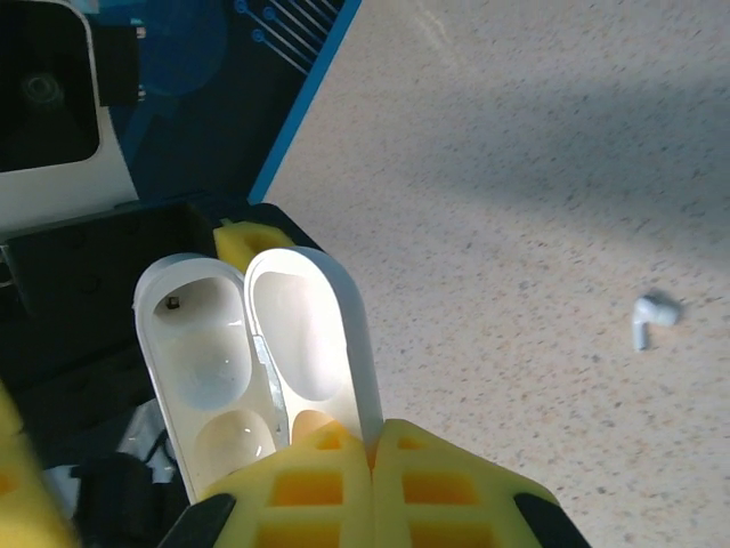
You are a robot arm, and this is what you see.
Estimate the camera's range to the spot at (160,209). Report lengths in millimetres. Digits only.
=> 149
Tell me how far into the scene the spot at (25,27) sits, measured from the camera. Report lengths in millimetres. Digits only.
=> 105
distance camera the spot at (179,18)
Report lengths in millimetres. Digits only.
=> 605
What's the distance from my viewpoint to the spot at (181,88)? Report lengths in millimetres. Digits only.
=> 633
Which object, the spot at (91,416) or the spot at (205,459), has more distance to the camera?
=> spot at (91,416)
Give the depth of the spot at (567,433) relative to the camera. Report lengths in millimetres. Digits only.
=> 270
